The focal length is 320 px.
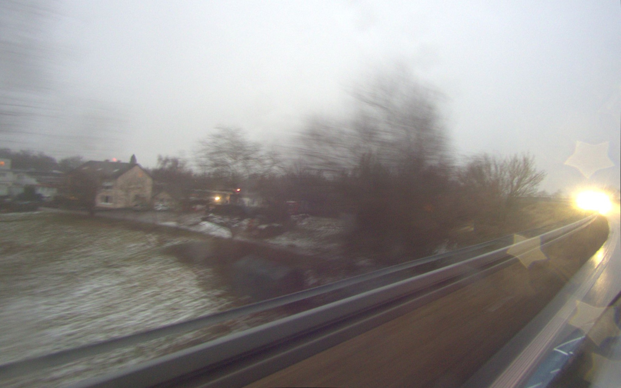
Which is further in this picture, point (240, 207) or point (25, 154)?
point (240, 207)

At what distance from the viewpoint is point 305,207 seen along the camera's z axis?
10.5m

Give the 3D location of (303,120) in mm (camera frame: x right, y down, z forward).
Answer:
(-90, -1857, 8915)

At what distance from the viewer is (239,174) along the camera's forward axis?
3576 cm

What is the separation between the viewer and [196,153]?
122 feet

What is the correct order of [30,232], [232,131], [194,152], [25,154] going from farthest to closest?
1. [194,152]
2. [232,131]
3. [25,154]
4. [30,232]

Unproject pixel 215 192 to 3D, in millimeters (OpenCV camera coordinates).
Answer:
(-8910, 180, 31449)

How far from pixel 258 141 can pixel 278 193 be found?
5.93ft

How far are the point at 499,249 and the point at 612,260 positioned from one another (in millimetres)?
9127

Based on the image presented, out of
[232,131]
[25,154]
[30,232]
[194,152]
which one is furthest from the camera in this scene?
[194,152]

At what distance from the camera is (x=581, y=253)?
26.9 feet

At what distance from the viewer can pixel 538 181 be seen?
28.3 metres

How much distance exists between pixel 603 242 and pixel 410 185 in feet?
24.2

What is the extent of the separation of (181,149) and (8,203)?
30.8 metres

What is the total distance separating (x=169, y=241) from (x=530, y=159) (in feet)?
129

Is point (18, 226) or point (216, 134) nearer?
point (18, 226)

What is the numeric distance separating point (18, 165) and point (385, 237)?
29.2 feet

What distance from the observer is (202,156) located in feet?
107

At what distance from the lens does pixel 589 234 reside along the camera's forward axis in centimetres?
1234

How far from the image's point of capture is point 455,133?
398 inches

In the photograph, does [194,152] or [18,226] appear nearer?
[18,226]

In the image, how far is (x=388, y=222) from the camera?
28.8ft

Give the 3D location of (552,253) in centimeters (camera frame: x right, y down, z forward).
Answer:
(630, 155, 823)
